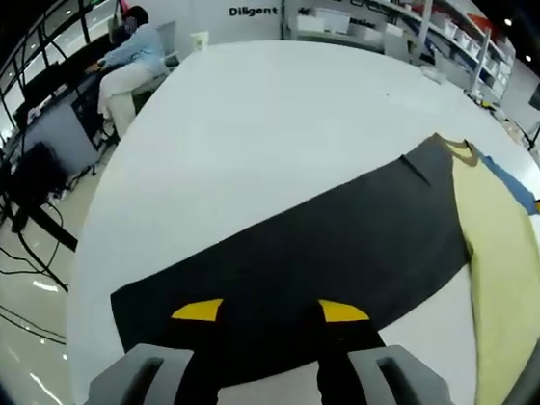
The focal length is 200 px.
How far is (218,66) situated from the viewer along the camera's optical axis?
425 mm

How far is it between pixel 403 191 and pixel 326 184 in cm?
8.8

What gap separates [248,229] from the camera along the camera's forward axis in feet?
0.52

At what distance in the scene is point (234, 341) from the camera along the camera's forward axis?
108 millimetres

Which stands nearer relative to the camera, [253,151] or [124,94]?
[253,151]

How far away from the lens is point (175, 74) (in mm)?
417

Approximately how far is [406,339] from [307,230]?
0.12 m

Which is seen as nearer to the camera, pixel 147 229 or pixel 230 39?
pixel 147 229

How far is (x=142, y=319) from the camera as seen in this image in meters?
0.11

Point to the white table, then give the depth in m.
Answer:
(246, 125), 0.245 m

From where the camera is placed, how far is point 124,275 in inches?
5.27

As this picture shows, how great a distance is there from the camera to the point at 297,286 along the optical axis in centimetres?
13.2

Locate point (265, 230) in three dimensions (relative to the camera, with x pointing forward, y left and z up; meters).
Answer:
(0.159, 0.003, -0.022)

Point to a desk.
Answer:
(56, 135)

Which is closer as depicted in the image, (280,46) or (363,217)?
(363,217)

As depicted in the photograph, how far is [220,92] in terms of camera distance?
315mm

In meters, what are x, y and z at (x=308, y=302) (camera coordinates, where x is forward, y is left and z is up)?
(0.125, -0.026, -0.067)

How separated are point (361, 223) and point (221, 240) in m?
0.12

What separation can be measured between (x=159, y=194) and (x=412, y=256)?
24.4cm
